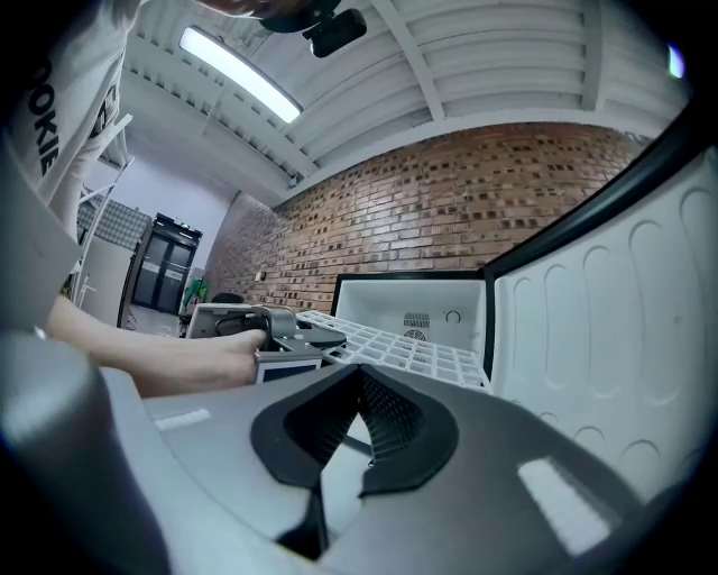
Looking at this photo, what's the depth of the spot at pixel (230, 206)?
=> About 4.61 m from the camera.
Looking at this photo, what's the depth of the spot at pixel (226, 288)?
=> About 2.39 m from the camera.
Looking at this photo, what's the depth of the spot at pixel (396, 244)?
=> About 0.90 m from the camera.
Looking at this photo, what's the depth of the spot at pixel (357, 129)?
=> About 1.39 m from the camera.
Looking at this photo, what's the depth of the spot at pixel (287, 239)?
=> About 1.59 m from the camera.
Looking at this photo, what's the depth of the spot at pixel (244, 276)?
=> About 2.00 m from the camera.
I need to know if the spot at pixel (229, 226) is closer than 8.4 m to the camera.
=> yes
